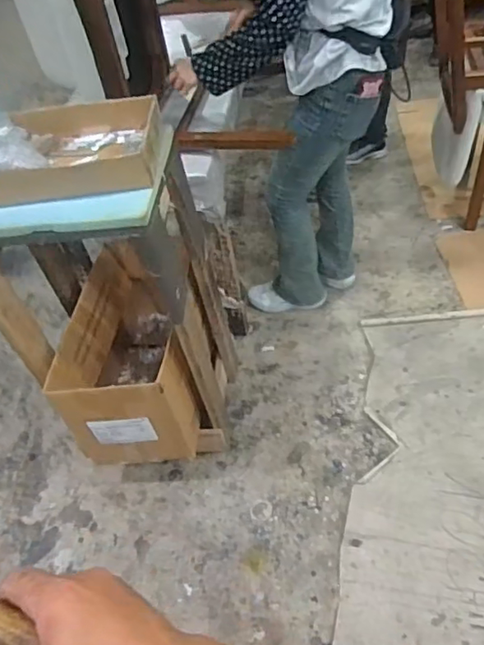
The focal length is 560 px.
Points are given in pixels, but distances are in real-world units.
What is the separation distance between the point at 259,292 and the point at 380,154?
104.6cm

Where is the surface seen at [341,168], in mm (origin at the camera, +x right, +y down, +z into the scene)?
(302, -463, 1663)

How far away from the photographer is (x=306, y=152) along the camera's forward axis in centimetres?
146.4

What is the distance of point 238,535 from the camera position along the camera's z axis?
1.449 metres

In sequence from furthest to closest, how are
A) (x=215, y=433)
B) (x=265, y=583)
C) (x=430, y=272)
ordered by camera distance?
(x=430, y=272) → (x=215, y=433) → (x=265, y=583)

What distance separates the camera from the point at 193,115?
154.7 cm

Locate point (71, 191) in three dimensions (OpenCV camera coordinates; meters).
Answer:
(-0.320, -0.247, 1.092)

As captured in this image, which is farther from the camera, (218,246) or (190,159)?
(218,246)

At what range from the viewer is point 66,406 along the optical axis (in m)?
1.344

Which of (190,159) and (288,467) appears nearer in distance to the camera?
(190,159)

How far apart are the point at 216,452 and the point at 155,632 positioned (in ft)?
4.144

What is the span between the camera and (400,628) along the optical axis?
1.212 meters

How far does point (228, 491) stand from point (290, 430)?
0.256 m

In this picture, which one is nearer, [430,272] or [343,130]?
[343,130]

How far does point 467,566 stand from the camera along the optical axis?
128.7 cm

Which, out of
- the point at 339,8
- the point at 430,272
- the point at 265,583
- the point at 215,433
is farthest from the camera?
the point at 430,272

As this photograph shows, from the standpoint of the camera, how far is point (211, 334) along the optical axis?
1.630 metres

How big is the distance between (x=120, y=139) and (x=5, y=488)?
3.445 ft

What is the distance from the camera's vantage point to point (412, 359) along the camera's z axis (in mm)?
1717

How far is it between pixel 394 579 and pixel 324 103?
116.3cm

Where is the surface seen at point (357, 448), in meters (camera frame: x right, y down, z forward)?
(0.327, 0.356, 1.559)

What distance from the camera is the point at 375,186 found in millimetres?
2437

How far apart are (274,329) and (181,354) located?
0.695 m
